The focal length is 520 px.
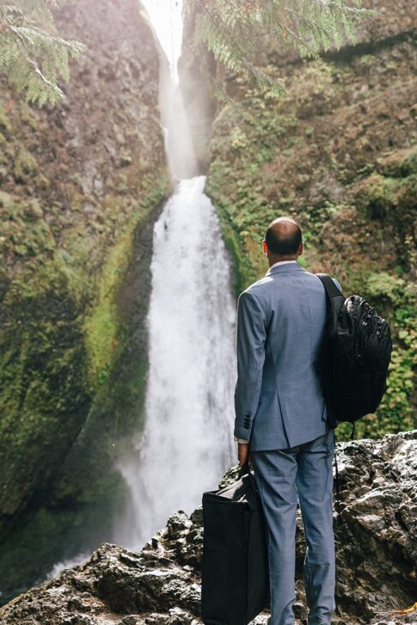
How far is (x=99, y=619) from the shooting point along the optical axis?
359cm

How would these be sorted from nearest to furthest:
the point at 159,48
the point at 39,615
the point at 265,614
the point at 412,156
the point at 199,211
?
the point at 265,614
the point at 39,615
the point at 412,156
the point at 199,211
the point at 159,48

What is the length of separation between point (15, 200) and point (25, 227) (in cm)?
47

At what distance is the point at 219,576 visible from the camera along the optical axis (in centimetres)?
239

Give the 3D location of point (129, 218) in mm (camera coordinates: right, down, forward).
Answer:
(-1523, -1815, 10140)

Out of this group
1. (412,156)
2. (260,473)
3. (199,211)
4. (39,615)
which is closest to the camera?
(260,473)

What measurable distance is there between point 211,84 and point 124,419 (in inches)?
216

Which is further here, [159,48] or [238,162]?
[159,48]

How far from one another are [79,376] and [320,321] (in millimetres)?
6132

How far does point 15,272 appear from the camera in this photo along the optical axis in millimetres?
7837

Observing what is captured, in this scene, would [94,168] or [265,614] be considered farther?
[94,168]

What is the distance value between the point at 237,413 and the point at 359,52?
1014 cm

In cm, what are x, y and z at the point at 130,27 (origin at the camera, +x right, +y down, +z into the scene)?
(-183, -669, 1224)

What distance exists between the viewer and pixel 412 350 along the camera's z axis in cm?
773

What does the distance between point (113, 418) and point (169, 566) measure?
14.8 ft

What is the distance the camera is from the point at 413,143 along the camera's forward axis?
907 centimetres

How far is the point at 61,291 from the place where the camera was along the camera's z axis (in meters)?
8.27

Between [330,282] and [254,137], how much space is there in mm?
8898

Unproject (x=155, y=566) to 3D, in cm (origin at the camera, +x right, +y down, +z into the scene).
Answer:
(-39, 185, 385)

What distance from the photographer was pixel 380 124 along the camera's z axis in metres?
9.50

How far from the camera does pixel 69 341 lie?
8.13m

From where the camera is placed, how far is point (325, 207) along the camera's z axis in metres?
9.37

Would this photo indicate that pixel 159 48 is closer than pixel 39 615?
No
